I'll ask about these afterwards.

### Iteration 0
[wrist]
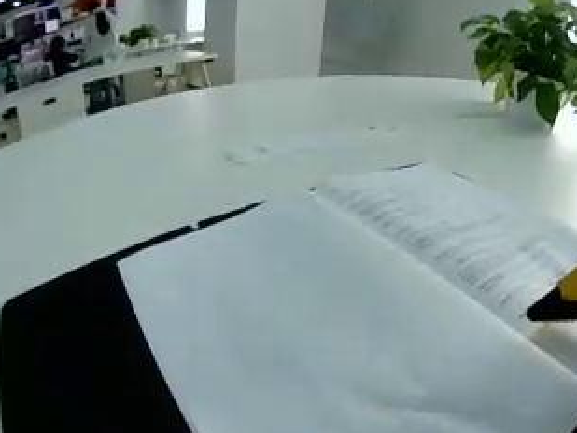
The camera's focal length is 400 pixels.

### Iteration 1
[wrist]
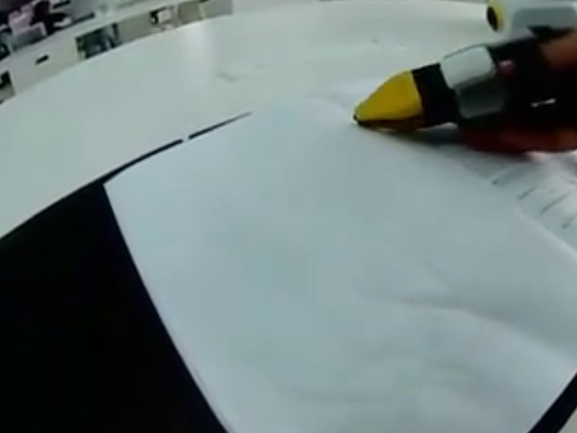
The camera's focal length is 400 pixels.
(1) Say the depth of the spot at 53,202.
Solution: approx. 28 centimeters
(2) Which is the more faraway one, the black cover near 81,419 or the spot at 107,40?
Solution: the spot at 107,40
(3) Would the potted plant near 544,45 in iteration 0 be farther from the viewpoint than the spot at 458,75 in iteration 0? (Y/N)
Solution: N
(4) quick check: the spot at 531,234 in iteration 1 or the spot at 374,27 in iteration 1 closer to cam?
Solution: the spot at 531,234 in iteration 1
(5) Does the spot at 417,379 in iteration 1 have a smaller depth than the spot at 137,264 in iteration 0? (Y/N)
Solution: Y
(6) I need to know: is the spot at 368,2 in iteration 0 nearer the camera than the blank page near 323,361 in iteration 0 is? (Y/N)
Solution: N
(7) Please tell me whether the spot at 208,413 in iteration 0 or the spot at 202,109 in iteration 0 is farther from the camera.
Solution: the spot at 202,109 in iteration 0
